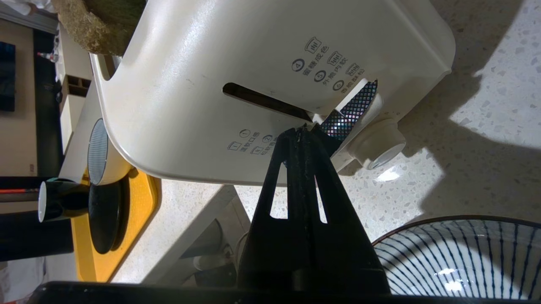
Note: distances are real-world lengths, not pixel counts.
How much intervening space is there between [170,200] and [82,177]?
1.356ft

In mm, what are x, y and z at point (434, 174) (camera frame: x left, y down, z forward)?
(-105, 14, 177)

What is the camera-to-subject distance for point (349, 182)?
216 millimetres

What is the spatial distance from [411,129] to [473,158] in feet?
0.132

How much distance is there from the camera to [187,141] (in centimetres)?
11.0

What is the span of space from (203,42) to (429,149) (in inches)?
6.29

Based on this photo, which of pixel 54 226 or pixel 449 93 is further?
pixel 54 226

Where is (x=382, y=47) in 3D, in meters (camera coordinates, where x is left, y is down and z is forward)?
(-0.047, -0.045, 0.116)

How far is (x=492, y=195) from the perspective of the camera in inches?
6.15

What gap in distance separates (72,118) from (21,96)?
408 millimetres

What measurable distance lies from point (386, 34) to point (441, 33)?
51 millimetres

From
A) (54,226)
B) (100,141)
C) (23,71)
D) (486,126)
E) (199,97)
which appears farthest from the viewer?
(23,71)

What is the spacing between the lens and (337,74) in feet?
0.380

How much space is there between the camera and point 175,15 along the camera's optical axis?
0.082 meters

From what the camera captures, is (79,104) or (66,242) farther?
(79,104)

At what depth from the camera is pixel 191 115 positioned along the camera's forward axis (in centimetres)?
10.1

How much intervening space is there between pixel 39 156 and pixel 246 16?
2.268 m

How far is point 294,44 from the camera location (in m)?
0.095

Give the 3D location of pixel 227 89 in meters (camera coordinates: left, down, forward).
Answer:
(0.017, -0.024, 0.101)

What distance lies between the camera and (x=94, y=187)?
0.564m

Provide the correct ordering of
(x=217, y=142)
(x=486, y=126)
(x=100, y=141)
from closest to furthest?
(x=217, y=142), (x=486, y=126), (x=100, y=141)

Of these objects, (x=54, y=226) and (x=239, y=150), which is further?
(x=54, y=226)

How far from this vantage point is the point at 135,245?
0.463m
